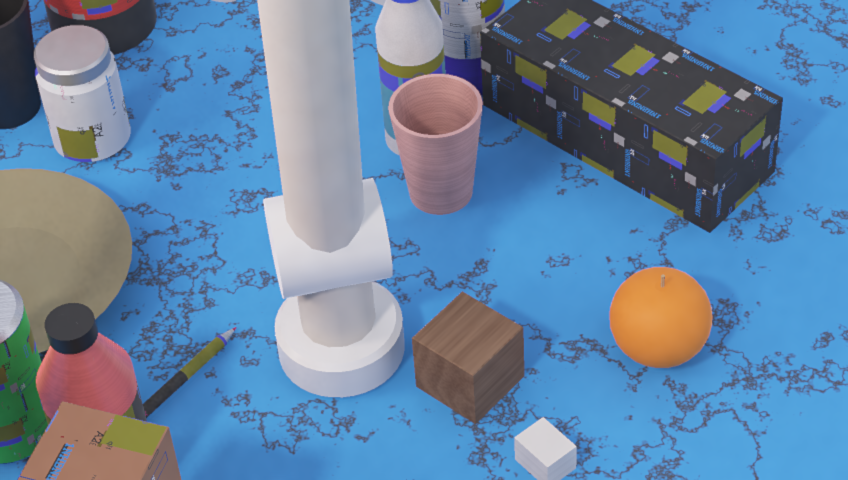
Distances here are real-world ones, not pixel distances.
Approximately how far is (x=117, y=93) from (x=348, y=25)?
427 mm

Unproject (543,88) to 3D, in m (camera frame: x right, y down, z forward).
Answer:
(0.089, -0.113, 1.452)

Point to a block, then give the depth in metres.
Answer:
[545, 451], 1.259 metres

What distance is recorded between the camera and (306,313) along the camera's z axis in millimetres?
1301

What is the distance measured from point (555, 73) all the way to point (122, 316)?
0.361m

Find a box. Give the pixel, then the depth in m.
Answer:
(632, 105), 1.400 m

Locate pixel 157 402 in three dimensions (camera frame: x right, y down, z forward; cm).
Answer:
(-18.2, 11.1, 132.5)

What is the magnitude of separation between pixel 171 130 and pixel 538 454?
0.439 m

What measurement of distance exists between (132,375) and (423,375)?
21.2 centimetres

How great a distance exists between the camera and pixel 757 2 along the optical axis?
1.589 m

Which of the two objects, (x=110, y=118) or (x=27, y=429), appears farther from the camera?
(x=110, y=118)

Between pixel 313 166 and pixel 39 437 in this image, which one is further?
pixel 39 437

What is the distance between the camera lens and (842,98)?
1506mm

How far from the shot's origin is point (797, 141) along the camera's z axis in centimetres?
147.6

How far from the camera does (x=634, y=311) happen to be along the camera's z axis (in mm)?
1294

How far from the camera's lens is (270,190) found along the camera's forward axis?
146.9 centimetres

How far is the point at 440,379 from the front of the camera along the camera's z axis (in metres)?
1.301

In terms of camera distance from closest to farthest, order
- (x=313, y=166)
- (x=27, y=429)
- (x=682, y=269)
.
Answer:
(x=313, y=166) → (x=27, y=429) → (x=682, y=269)

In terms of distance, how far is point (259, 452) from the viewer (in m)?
1.300
